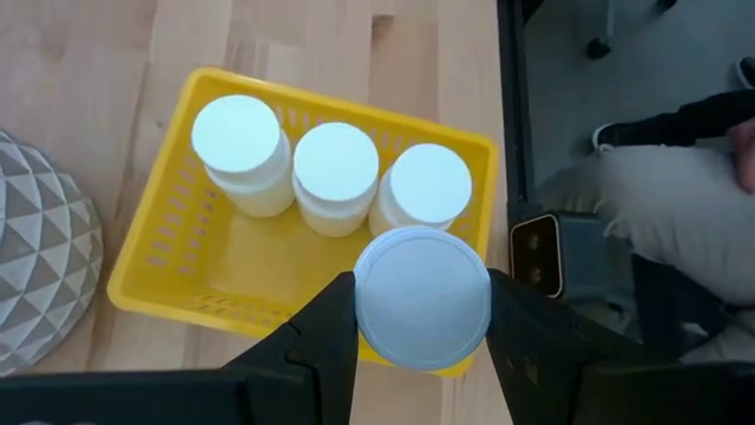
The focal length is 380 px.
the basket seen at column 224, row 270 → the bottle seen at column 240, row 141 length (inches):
3
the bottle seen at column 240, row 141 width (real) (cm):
4
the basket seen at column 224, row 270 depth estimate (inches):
8
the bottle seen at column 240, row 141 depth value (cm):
16
